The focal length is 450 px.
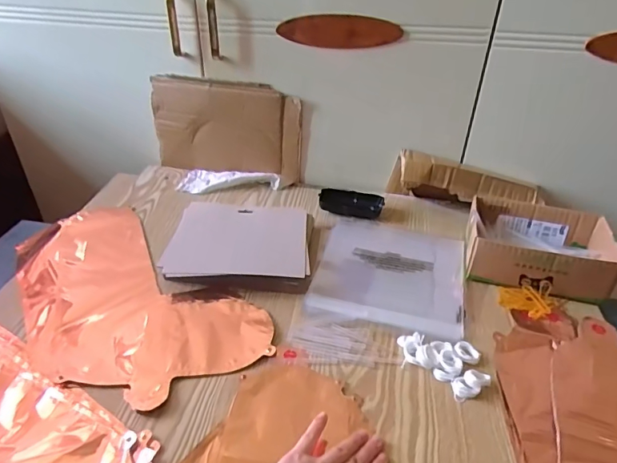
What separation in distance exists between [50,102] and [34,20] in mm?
193

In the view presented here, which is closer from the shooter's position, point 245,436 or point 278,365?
point 245,436

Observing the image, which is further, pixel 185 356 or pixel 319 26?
pixel 319 26

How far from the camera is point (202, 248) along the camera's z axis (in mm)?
658

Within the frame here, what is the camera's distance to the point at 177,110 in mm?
844

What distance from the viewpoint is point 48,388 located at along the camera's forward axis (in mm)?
482

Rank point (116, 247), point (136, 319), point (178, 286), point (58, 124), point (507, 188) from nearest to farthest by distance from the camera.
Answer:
point (136, 319), point (178, 286), point (116, 247), point (507, 188), point (58, 124)

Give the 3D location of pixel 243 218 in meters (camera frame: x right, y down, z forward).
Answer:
(-0.104, -0.021, 0.714)

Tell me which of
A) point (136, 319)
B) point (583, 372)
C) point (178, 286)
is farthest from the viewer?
point (178, 286)

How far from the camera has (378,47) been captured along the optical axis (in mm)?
734

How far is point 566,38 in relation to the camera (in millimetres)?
692

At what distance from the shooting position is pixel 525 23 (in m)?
1.059

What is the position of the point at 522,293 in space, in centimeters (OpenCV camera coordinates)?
(29.1, 8.5, 62.1)

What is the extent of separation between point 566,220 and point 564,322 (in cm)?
18.8

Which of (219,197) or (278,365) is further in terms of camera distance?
(219,197)

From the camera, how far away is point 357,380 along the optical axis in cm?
50.5

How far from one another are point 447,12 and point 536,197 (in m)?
1.318

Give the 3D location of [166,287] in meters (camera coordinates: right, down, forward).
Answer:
(-0.197, 0.077, 0.617)

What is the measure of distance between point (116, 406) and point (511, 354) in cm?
44.8

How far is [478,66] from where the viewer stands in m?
0.726

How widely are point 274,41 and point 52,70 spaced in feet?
2.403

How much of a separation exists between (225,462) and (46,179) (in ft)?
3.168

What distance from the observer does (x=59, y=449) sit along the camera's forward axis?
41.8cm
